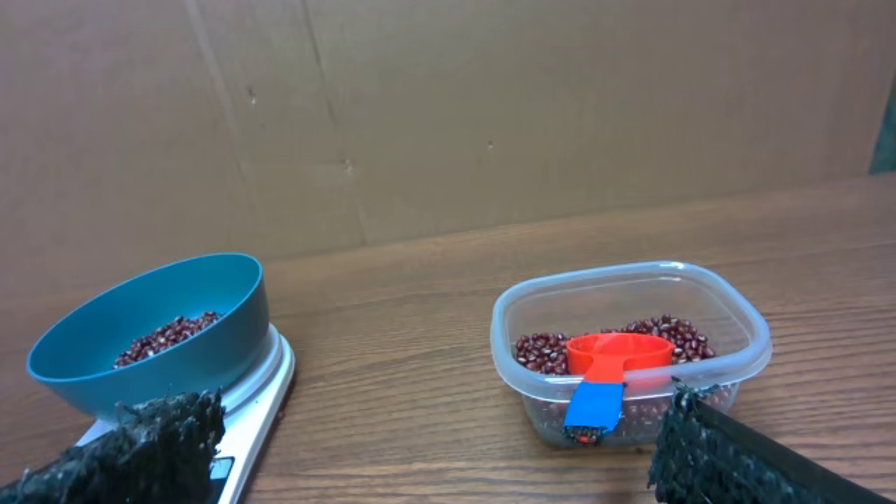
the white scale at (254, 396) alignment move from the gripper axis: 15.1 centimetres left, then 18.2 centimetres down
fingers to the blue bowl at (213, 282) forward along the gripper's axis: 30.4 centimetres
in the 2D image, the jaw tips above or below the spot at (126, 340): below
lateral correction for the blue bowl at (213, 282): left
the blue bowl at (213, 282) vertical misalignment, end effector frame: 13.5 centimetres down
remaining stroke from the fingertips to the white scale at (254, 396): 20.3 centimetres
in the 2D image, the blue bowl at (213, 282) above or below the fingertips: above
